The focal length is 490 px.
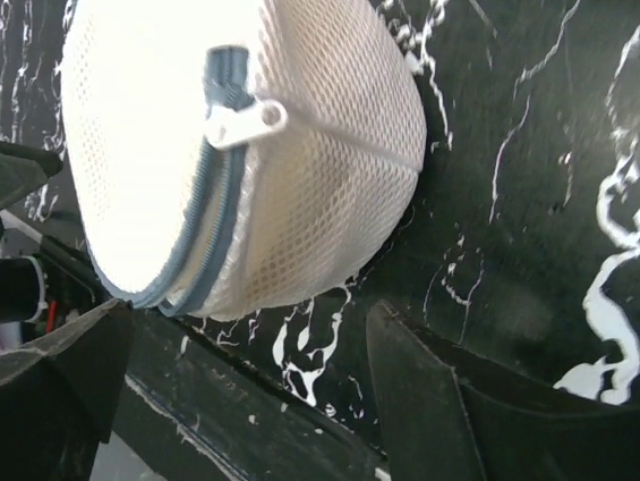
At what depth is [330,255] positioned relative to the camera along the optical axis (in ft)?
0.648

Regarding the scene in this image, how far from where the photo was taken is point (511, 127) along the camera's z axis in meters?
0.221

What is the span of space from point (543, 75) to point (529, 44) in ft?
0.049

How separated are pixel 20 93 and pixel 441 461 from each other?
566 mm

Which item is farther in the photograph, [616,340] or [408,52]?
[408,52]

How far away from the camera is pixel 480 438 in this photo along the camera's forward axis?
72 mm

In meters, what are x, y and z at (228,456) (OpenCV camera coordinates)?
(-0.062, 0.146, 0.323)

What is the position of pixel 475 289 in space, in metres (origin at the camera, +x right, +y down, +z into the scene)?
(0.069, 0.022, 0.229)

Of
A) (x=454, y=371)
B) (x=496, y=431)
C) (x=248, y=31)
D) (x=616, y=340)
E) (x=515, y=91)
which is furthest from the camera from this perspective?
(x=515, y=91)

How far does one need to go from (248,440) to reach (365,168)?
0.212 m

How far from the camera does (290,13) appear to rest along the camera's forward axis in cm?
15.7

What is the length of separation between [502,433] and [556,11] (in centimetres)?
20.1

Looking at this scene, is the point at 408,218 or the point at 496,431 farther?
the point at 408,218

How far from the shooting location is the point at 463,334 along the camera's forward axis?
0.763 ft

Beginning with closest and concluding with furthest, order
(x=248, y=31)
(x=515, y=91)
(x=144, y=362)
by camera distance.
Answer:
(x=248, y=31) < (x=515, y=91) < (x=144, y=362)

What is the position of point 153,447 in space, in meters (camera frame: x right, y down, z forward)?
(-0.130, 0.161, 0.367)

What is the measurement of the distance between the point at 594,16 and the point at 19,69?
1.719ft

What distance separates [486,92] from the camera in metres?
0.226

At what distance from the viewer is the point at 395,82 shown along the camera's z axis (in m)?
0.201

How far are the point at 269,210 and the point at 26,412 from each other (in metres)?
0.095

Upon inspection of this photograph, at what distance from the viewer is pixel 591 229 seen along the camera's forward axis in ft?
0.670

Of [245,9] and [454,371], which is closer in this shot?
[454,371]

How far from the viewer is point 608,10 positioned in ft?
0.658
